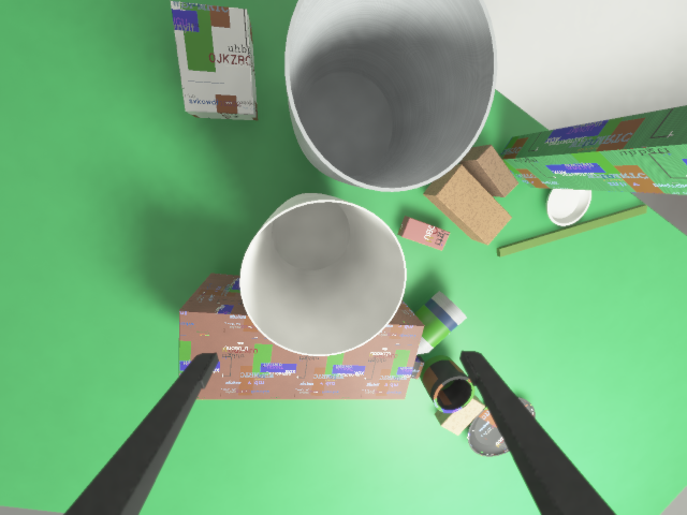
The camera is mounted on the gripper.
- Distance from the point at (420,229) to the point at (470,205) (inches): 2.5
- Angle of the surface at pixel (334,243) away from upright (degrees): 90
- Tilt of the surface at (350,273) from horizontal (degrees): 88
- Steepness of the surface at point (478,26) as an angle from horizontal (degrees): 90
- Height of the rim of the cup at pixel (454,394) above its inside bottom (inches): 1.6
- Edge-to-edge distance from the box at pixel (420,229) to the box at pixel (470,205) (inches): 0.6
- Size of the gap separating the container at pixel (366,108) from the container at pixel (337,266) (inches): 0.4
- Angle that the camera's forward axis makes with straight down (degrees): 19
